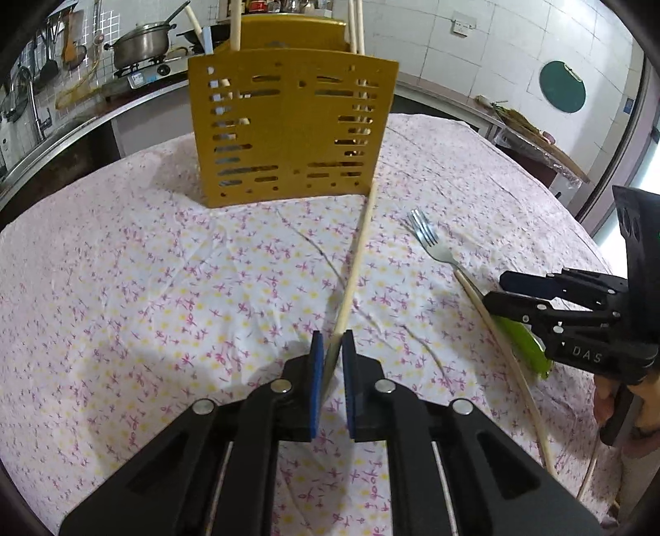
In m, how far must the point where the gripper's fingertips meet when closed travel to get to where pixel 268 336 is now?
0.036

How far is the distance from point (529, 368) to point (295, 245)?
20.6cm

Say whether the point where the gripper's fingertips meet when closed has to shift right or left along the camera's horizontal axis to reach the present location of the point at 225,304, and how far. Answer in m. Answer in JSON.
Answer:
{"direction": "left", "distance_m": 0.064}

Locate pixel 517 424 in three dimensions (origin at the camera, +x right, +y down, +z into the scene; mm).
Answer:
(127, 105, 114)

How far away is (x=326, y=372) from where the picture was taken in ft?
0.416

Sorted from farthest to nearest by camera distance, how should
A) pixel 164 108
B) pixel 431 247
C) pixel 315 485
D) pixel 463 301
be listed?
pixel 164 108
pixel 431 247
pixel 463 301
pixel 315 485

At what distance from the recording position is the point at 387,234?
0.669 feet

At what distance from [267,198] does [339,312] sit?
0.123 metres

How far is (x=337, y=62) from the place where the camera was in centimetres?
13.2

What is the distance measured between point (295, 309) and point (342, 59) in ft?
0.569

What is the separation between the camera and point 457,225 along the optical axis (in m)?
0.230

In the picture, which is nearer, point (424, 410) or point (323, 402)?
point (424, 410)

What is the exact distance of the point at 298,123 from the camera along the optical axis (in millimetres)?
165

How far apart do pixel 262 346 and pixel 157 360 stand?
0.217 ft

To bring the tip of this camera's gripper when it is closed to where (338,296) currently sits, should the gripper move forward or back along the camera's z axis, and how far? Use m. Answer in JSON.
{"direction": "forward", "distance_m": 0.031}

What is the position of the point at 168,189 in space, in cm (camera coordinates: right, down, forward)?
(-16.1, -8.0, 20.5)

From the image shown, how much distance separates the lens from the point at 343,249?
7.34 inches

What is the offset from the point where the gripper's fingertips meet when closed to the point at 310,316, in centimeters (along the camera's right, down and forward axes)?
(-1.2, -0.8, 2.0)

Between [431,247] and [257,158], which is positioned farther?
[431,247]

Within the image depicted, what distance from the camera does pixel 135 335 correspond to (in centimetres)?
12.0

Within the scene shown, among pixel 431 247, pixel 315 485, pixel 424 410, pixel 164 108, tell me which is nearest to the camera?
pixel 424 410

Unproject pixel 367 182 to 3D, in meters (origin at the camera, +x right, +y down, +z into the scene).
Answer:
(0.035, -0.083, 0.228)

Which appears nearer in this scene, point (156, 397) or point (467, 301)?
point (156, 397)

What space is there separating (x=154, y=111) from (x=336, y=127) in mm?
906

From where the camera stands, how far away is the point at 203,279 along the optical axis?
0.154 metres

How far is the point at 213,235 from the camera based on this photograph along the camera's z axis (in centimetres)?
17.7
